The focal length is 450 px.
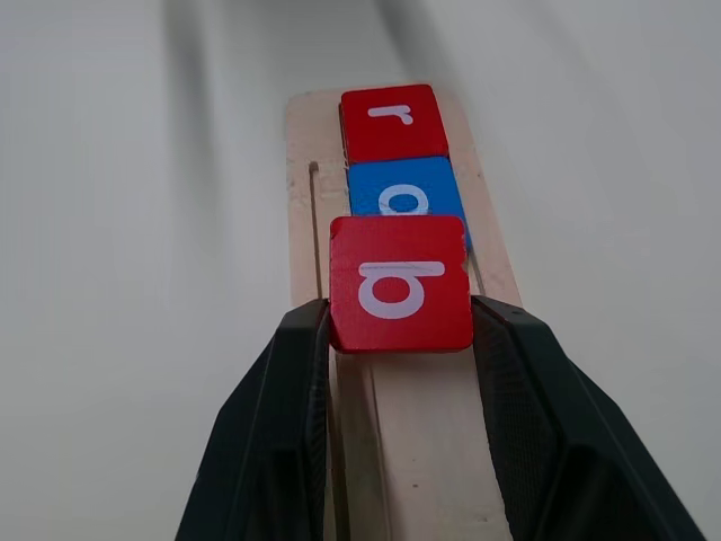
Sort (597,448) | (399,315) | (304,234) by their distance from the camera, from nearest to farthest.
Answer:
(597,448), (399,315), (304,234)

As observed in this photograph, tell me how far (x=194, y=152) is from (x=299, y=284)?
7.5 centimetres

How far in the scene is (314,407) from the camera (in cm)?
6.8

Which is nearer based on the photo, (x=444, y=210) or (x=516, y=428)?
(x=516, y=428)

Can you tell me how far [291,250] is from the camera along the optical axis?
0.13 metres

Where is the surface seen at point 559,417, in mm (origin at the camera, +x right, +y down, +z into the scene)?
(28, 20, 61)

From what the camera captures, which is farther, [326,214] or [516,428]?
[326,214]

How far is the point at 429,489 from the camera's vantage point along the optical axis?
9.5 centimetres

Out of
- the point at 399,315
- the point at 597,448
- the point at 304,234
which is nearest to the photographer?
the point at 597,448

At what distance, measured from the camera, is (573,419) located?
61mm

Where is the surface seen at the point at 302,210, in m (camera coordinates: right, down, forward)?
(-0.016, -0.019, 0.139)

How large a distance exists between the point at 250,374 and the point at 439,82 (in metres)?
0.15

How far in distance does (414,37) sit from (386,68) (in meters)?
0.02

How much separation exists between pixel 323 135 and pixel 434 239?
6.9 centimetres

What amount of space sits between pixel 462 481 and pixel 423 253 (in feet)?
0.17

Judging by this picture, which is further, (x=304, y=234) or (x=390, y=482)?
(x=304, y=234)

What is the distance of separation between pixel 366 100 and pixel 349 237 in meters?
0.06

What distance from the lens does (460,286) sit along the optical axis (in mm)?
96

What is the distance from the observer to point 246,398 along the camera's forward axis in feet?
0.22

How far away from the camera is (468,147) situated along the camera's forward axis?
0.15 m

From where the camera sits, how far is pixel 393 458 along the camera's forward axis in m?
0.10

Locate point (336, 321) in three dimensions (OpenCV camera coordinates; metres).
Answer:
(-0.004, 0.011, 0.095)

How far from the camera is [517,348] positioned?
0.237 feet
